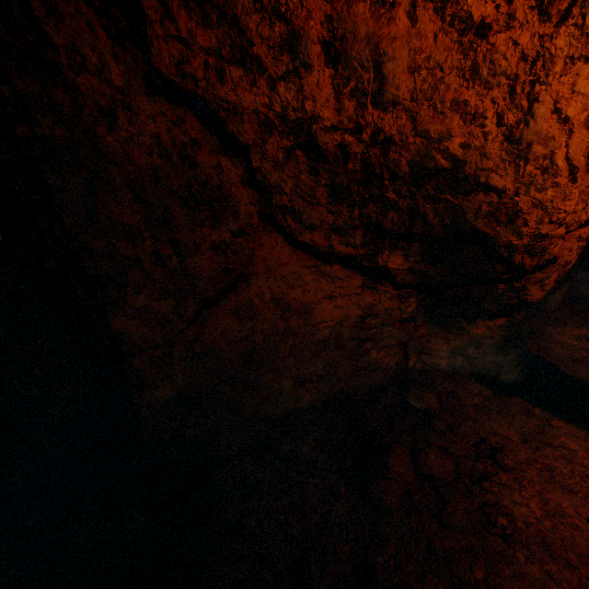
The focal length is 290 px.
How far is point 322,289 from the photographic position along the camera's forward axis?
227cm

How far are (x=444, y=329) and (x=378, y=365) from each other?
0.70 m

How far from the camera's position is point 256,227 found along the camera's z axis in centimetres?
189

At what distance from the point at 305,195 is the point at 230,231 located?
52 centimetres

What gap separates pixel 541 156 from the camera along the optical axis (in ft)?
4.82

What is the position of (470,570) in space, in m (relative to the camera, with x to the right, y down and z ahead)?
(1.03, 1.62, 1.73)

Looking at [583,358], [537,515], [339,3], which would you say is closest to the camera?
[339,3]

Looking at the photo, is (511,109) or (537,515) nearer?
(511,109)

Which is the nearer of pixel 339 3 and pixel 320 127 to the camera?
pixel 339 3

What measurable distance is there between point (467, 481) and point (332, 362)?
4.17 feet

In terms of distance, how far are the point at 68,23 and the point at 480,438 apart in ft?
11.9

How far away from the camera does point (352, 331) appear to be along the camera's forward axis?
99.4 inches

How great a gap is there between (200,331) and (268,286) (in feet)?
1.96

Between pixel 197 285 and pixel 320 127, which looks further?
pixel 197 285

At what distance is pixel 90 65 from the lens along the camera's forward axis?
4.35 ft

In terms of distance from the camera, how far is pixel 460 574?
172 cm

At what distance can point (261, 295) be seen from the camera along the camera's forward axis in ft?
7.14

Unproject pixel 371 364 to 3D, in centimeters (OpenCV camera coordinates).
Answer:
(73, 67, 279)

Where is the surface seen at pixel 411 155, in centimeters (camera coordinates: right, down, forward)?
(62, -74, 157)

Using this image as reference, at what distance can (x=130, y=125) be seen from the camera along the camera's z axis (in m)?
1.50

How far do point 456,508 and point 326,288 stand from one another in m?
1.73

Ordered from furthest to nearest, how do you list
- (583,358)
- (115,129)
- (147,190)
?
(583,358) → (147,190) → (115,129)

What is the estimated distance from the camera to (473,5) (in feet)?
3.97
